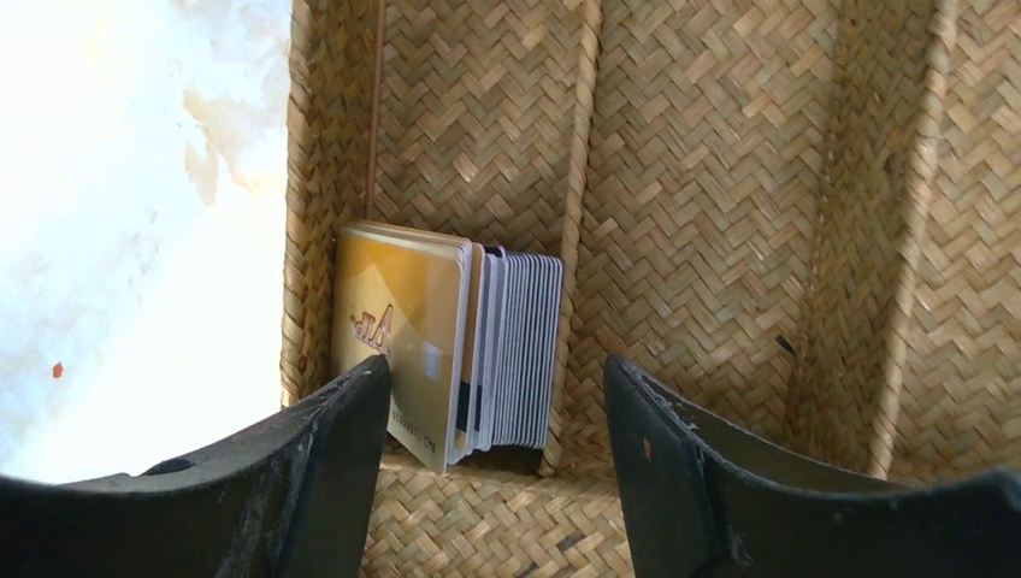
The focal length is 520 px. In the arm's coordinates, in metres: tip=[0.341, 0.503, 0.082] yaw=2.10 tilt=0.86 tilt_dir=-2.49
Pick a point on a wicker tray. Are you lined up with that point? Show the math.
Wicker tray: at (753, 153)
Where the gripper would land if lowered straight down: (496, 364)
Offset right in the image ≈ 0.086 m
Offset up in the image ≈ 0.072 m
Image right, in the arm's axes = (cos(yaw), sin(yaw)) = (cos(2.10), sin(2.10)) = (-0.505, 0.863)
Image up, in the arm's axes = (-sin(yaw), cos(yaw)) = (-0.863, -0.505)
Move = offset right × image right + offset up × image up = 0.086 × (-0.505, 0.863) + 0.072 × (-0.863, -0.505) = (-0.106, 0.038) m
New position = tip + move = (0.341, 0.503) + (-0.106, 0.038) = (0.235, 0.541) m
Length of the move = √((-0.106)² + 0.038²) = 0.113 m
Lined up (within 0.02 m)? 0.113 ≥ 0.02, so no
